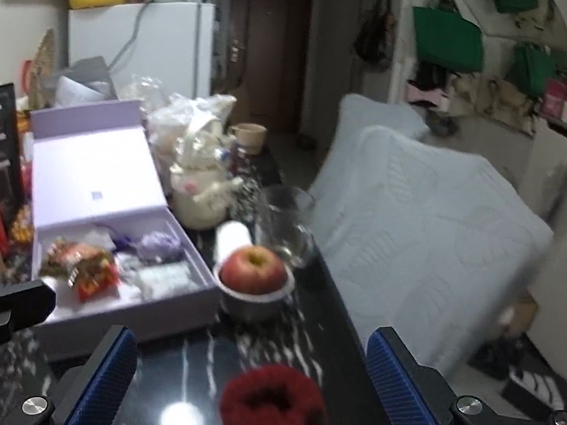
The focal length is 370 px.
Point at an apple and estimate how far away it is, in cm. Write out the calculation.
Position in the image: (251, 271)
Opposite edges: (220, 270), (286, 270)
Apparent size = 286 - 220 = 66 px
Actual size ≈ 7.7 cm
Depth = focal length × actual size / apparent size = 370 × 7.7 / 66 = 43.2 cm
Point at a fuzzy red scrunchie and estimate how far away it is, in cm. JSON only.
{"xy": [271, 407], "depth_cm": 30.5}
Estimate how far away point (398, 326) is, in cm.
50.8
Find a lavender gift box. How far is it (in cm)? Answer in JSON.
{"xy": [93, 166], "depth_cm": 59.0}
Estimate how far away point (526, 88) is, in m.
1.678
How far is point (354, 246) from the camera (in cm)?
65.5
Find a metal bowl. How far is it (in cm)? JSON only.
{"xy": [251, 308], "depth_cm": 41.8}
